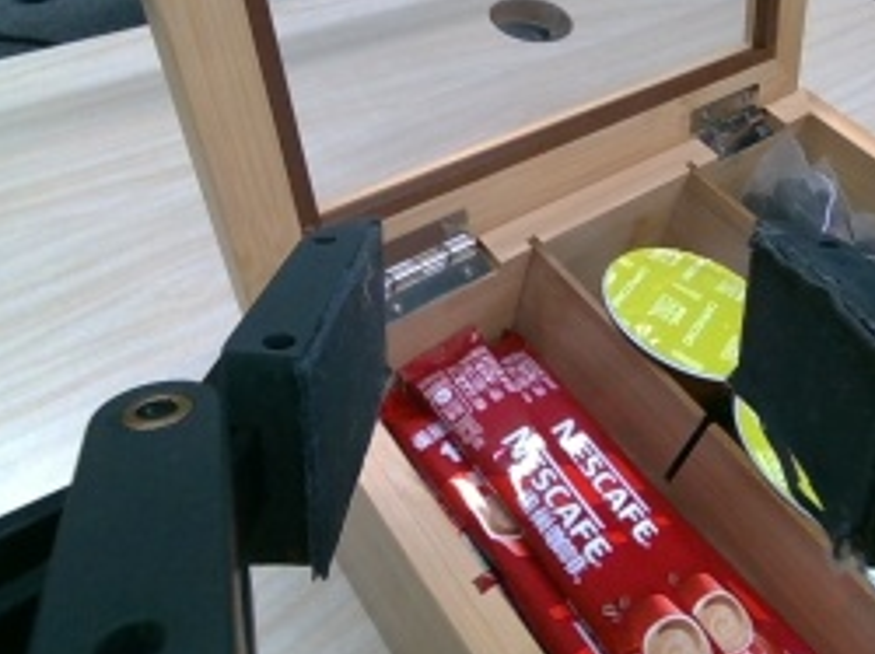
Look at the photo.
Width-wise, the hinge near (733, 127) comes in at 2.0 centimetres.
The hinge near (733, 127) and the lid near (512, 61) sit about 9.8 centimetres from each other.
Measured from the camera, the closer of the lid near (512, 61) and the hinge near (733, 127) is the lid.
